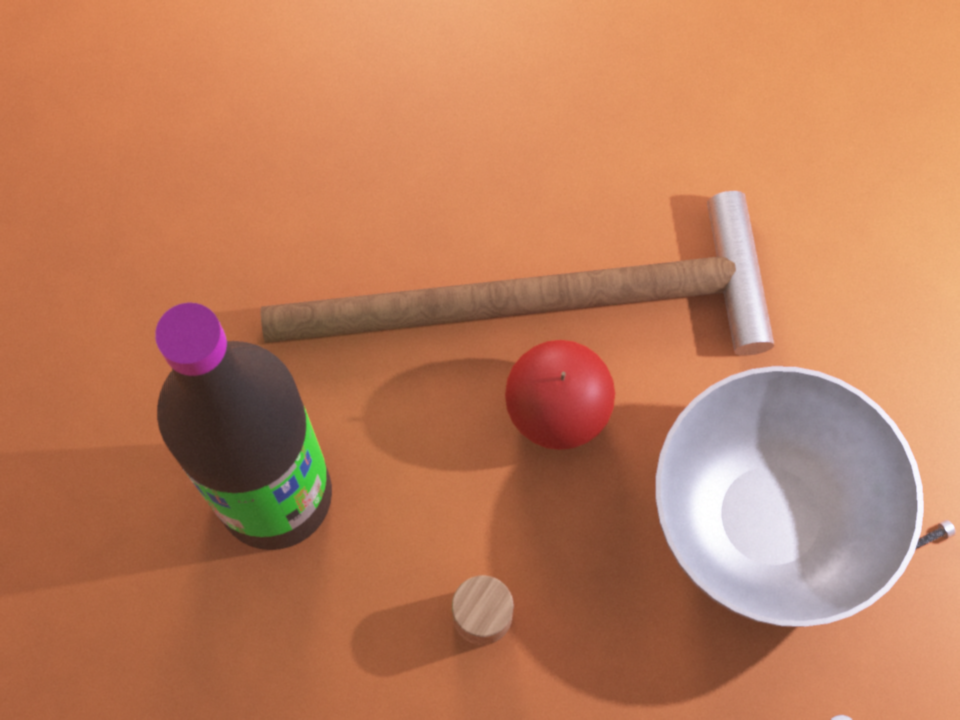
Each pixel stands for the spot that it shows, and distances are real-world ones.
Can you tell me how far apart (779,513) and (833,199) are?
232 millimetres

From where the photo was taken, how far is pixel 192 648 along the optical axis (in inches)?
36.53

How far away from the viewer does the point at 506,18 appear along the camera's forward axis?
1.08 metres

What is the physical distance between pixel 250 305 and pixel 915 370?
45.2cm

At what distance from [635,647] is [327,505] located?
0.22 meters

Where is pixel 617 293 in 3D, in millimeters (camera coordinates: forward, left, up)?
(984, -92, 44)

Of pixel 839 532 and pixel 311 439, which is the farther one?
pixel 839 532

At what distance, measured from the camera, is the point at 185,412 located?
29.24 inches

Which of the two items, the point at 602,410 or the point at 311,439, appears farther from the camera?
the point at 602,410

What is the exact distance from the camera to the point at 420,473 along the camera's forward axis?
96.5 cm

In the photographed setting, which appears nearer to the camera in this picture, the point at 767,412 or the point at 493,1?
the point at 767,412

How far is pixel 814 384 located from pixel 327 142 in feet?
1.25

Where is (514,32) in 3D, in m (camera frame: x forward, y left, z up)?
(1.075, -0.025, 0.239)

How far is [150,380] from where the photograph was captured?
98.6 centimetres

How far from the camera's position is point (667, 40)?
1.07 metres

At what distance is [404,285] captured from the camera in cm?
100.9

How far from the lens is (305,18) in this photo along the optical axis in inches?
42.46
